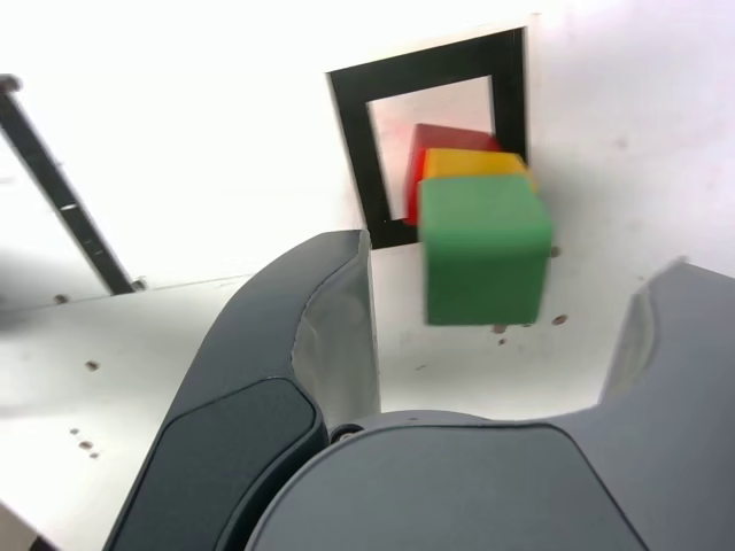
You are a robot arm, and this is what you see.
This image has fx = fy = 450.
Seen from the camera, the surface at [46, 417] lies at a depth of 40 cm.
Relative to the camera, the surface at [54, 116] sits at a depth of 25 cm.
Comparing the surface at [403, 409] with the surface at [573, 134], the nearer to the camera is the surface at [573, 134].
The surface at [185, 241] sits 29 cm from the camera.
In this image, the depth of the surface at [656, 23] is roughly 21 cm.
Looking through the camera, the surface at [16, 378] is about 37 cm away.
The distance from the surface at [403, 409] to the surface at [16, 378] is 33 cm.
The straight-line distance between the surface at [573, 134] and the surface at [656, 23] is 6 cm.
